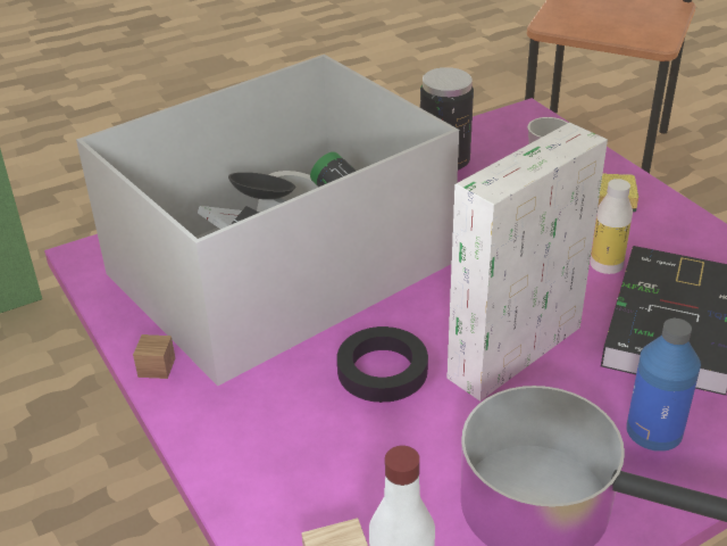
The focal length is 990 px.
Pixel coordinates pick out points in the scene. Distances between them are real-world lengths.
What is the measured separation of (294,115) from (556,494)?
2.348 ft

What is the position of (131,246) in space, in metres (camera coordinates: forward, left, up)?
(1.304, 0.301, 0.035)

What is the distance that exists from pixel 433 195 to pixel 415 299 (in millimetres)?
149

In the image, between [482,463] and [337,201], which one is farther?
[337,201]

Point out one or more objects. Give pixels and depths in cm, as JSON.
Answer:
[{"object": "bowl", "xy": [261, 182], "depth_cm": 143.5}, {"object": "pot", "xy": [562, 468], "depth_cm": 112.5}, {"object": "bottle", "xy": [663, 388], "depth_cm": 108.8}]

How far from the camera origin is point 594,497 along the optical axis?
97.7 cm

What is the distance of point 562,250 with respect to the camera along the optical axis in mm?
1193

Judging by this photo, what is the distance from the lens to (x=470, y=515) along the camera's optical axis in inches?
41.51

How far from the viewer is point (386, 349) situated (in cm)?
129.7

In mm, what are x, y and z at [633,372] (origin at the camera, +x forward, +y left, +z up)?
(1251, -344, -127)

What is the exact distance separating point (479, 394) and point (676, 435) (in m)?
0.236

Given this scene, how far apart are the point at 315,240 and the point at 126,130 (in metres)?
0.315

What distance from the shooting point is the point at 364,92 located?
144.6 cm

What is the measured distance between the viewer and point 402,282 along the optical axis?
4.565 ft

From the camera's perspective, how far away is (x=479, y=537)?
3.455 feet

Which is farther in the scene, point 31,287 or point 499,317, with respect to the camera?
point 31,287

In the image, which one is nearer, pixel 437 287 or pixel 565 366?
pixel 565 366

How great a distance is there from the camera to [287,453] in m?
1.160
